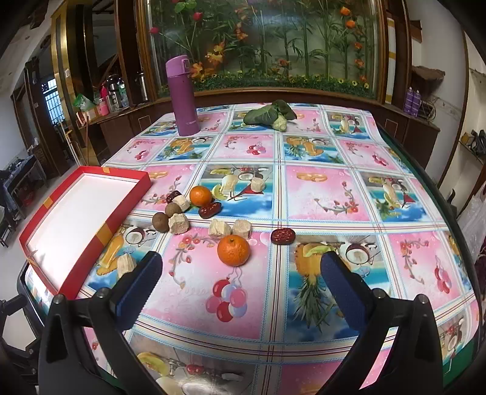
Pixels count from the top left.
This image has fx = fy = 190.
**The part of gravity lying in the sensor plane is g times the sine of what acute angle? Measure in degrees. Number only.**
49

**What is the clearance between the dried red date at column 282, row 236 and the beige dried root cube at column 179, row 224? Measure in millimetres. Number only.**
100

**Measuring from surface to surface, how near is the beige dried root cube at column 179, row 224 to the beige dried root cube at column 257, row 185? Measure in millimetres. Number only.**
104

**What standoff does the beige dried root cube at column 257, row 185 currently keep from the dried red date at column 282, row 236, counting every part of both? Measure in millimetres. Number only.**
84

